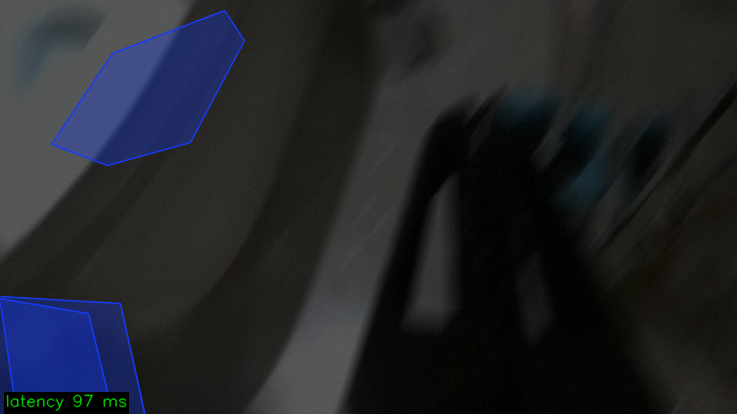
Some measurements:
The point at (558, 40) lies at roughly 83.8 cm from the camera.
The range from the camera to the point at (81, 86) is 36.4 cm.
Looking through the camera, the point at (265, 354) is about 71.1 cm away.
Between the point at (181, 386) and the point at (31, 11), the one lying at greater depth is the point at (181, 386).
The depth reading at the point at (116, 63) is 36.7 cm.
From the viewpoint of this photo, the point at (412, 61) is 84.1 cm away.
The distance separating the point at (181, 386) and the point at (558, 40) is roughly 61.5 cm.
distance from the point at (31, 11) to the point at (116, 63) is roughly 28.8 cm
